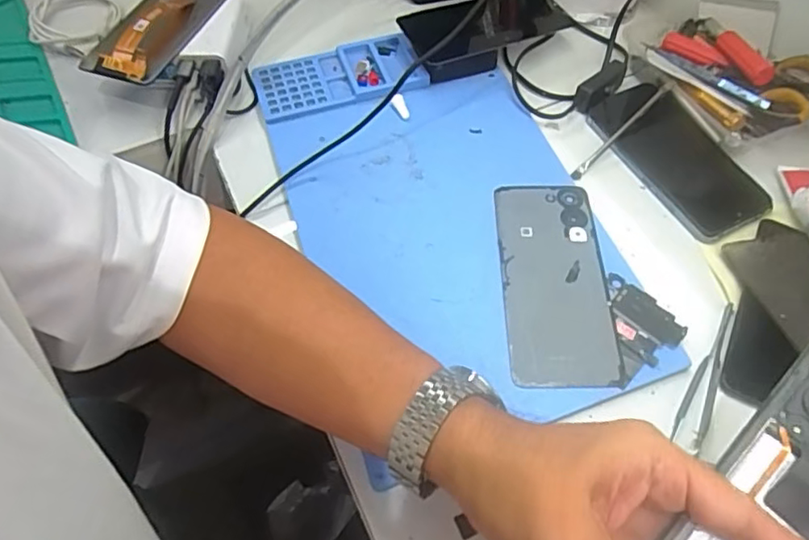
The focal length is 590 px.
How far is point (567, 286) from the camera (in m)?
0.42
